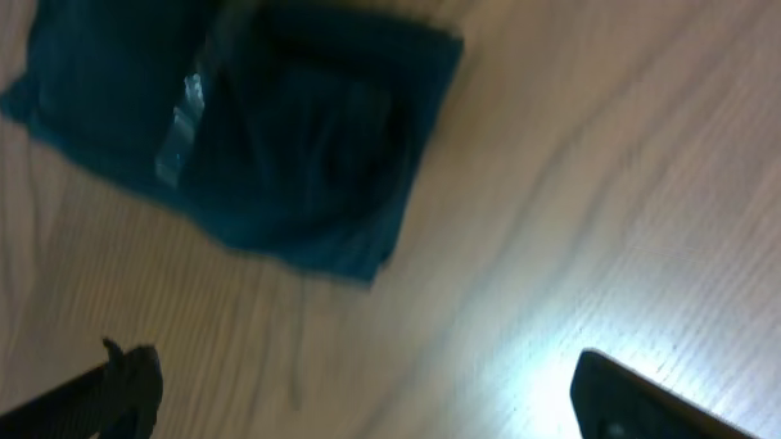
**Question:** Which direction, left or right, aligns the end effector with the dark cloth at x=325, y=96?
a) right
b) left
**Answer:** b

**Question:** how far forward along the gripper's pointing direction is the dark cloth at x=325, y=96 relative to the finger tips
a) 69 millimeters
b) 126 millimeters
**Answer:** b

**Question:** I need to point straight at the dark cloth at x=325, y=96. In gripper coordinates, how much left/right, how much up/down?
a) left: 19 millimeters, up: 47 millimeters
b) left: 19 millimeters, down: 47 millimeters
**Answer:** a

